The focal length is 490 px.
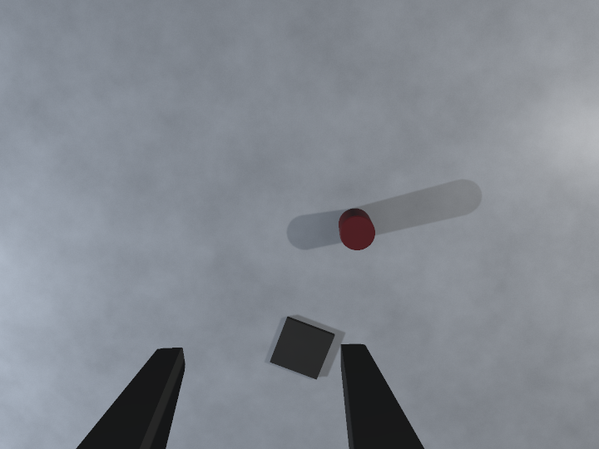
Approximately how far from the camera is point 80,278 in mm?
475

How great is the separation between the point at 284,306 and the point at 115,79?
0.853ft

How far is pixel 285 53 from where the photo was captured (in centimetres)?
42.5

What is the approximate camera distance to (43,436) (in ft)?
1.671

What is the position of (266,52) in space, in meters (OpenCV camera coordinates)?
(-0.029, -0.150, 0.426)

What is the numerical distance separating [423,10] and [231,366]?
0.372m

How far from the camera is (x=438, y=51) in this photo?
417mm

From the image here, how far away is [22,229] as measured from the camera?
1.538ft

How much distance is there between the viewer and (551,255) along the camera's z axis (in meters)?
0.444

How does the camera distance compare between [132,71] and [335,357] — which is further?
[335,357]

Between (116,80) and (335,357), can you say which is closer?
(116,80)

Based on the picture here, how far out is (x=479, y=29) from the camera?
412mm

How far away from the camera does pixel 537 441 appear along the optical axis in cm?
47.8

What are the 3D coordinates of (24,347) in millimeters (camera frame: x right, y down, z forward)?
(-278, 124, 492)

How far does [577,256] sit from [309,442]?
1.031 ft

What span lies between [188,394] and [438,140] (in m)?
0.346
